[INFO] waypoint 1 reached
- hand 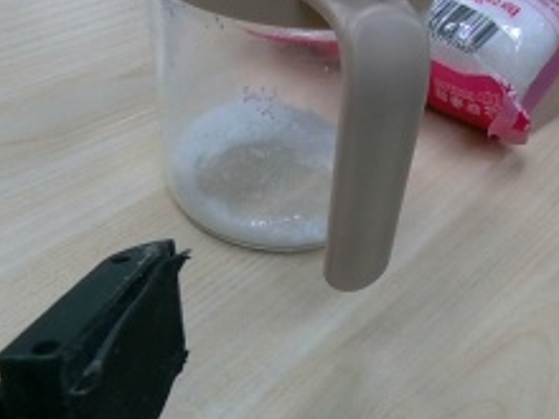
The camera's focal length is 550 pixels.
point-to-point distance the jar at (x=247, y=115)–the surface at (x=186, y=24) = 2.9 centimeters
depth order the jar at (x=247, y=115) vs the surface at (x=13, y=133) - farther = The surface at (x=13, y=133)
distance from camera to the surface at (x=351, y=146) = 11.4 centimeters
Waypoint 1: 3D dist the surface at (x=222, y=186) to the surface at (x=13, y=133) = 9.6 centimeters
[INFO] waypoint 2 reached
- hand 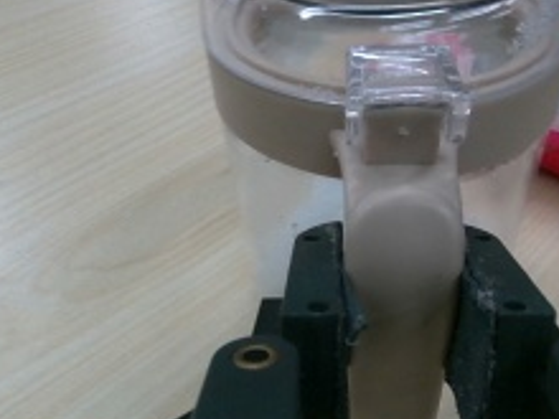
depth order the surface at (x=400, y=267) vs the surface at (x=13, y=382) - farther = The surface at (x=13, y=382)
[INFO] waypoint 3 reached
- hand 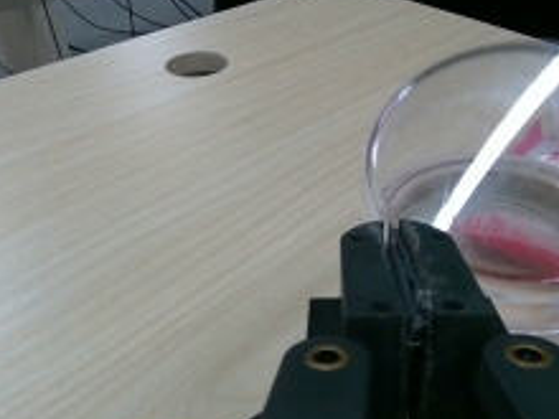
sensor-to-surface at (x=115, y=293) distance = 26.0 centimeters
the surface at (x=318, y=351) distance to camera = 7.3 centimeters
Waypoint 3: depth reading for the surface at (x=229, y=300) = 25.3 centimeters
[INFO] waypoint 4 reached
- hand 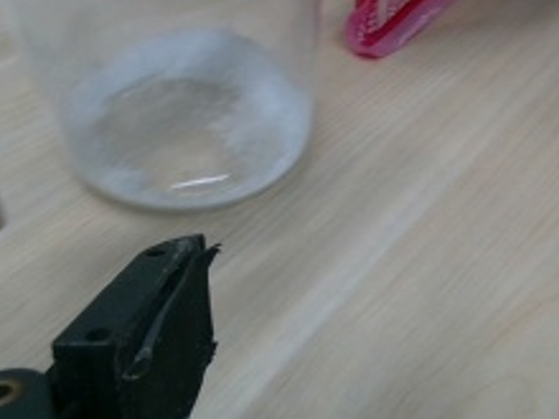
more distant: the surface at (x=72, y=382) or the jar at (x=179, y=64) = The jar at (x=179, y=64)
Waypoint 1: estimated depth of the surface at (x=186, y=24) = 13.1 centimeters
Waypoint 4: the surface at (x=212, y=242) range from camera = 15.5 centimeters
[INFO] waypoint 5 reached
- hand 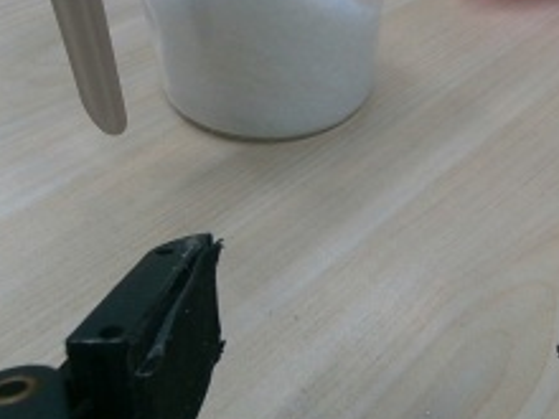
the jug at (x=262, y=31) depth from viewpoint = 15.9 centimeters
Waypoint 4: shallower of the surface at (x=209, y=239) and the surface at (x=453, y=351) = The surface at (x=453, y=351)
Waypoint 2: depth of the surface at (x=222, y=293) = 18.5 centimeters
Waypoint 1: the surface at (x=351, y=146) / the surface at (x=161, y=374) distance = 5.7 centimeters
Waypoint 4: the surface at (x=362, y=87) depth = 20.5 centimeters
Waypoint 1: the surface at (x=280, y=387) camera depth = 14.4 centimeters
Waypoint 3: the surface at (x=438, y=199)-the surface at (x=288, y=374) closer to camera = The surface at (x=288, y=374)
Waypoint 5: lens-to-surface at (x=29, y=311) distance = 14.7 centimeters
